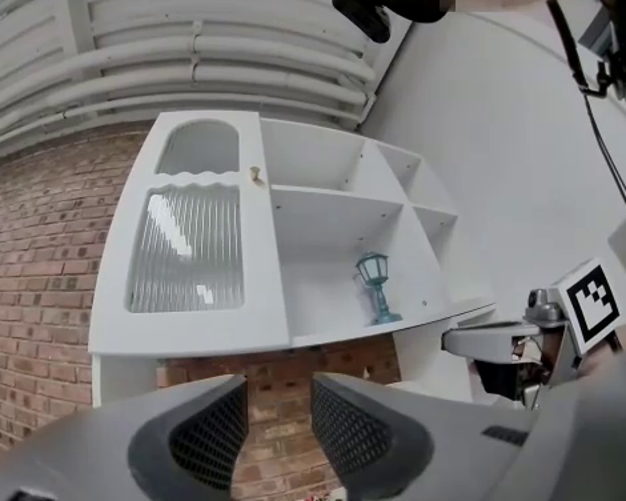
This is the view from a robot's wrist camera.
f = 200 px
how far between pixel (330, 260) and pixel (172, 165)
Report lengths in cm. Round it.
54
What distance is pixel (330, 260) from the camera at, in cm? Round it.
69
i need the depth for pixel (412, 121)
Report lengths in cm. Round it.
109
